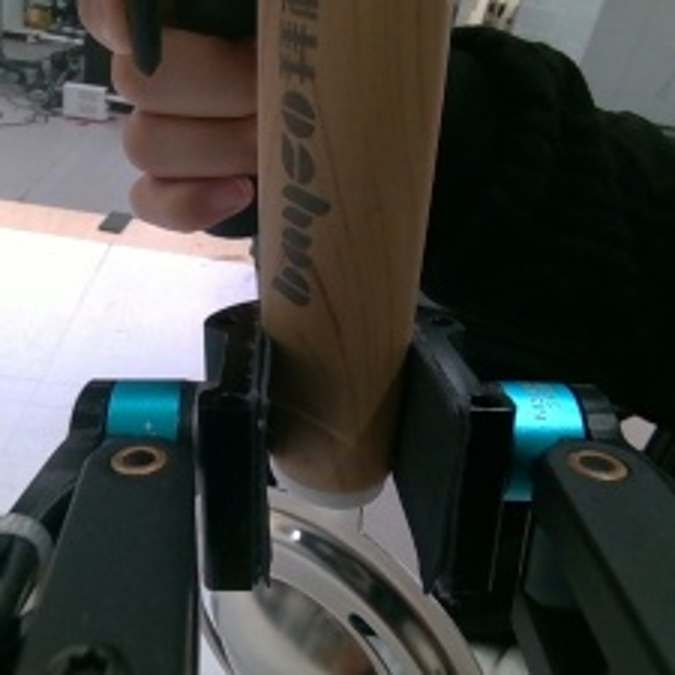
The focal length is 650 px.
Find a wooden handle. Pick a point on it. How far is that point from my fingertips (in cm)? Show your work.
Where the fingertips would meet: at (319, 369), depth ≈ 11.4 cm
Wooden handle: at (364, 190), depth ≈ 8.0 cm
Forward = object depth − fingertip depth = 8.0 − 11.4 = -3.4 cm
Right of the fingertips ≈ 0.3 cm
Down from the fingertips ≈ -2.4 cm
Straight-line distance = √(forward² + right² + down²) = √((-3.4)² + 0.3² + (-2.4)²) = 4.2 cm
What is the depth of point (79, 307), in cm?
43.5
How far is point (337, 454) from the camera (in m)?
0.094
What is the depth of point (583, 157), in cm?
26.0
